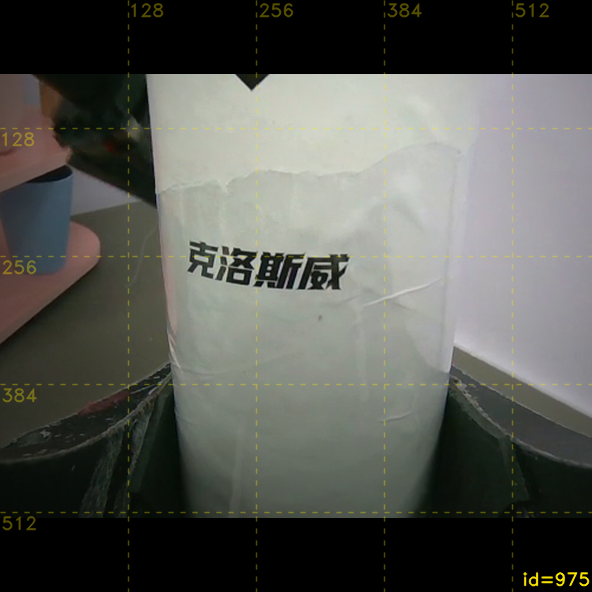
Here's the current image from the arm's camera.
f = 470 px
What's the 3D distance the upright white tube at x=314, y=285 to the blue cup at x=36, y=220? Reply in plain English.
Taking depth into account, the upright white tube at x=314, y=285 and the blue cup at x=36, y=220 are 60 centimeters apart.
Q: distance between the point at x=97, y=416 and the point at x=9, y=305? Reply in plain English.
As the crow flies, the point at x=97, y=416 to the point at x=9, y=305 is 54 centimeters.
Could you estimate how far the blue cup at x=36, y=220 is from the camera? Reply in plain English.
From the lens, the blue cup at x=36, y=220 is about 58 centimeters away.
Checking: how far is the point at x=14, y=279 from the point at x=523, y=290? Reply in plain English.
Straight-line distance, the point at x=14, y=279 to the point at x=523, y=290: 68 centimeters.
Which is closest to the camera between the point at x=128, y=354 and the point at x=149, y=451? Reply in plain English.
Between the point at x=149, y=451 and the point at x=128, y=354, the nearer to the camera turns out to be the point at x=149, y=451.
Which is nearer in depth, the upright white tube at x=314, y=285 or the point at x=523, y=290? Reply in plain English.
Between the upright white tube at x=314, y=285 and the point at x=523, y=290, the one closer to the camera is the upright white tube at x=314, y=285.
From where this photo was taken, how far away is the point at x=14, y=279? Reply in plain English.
Relative to the camera, the point at x=14, y=279 sits at a depth of 59 centimeters.
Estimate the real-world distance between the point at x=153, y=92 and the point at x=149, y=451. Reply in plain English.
In the real scene, the point at x=153, y=92 and the point at x=149, y=451 are separated by 6 centimeters, point to point.
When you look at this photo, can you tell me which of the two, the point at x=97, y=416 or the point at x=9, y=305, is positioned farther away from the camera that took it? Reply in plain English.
Looking at the point at x=97, y=416 and the point at x=9, y=305, the one further back is the point at x=9, y=305.
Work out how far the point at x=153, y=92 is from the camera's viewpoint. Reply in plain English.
The point at x=153, y=92 lies at roughly 8 centimeters from the camera.
